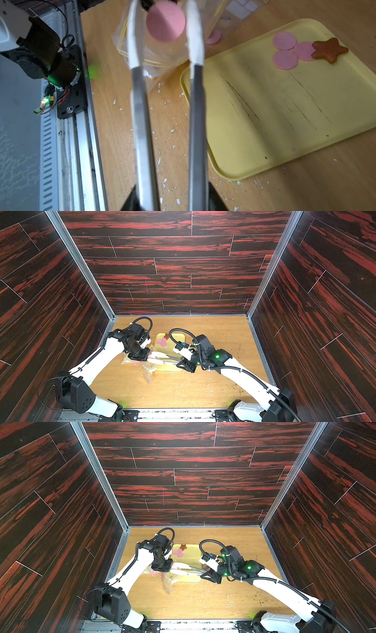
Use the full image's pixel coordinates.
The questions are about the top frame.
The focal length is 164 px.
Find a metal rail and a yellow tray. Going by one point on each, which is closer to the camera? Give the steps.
Metal rail: pixel (73, 155), depth ~ 34.1 cm
Yellow tray: pixel (287, 130), depth ~ 27.7 cm
Depths: 27.7 < 34.1
Closer: yellow tray
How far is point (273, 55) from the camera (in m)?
0.336
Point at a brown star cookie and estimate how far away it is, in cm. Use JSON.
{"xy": [328, 50], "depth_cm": 30.6}
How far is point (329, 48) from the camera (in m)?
0.307
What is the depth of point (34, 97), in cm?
42.9
